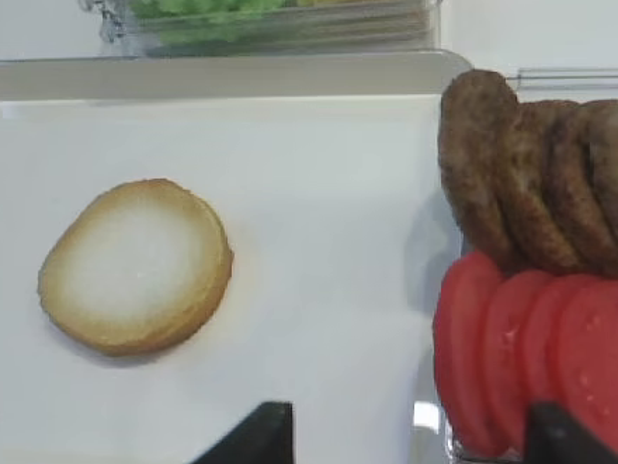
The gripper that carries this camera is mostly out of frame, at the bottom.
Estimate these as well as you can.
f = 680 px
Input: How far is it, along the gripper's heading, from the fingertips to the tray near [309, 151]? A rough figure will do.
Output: Roughly 29 centimetres.
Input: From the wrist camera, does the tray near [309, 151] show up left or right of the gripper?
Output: Hmm, left.
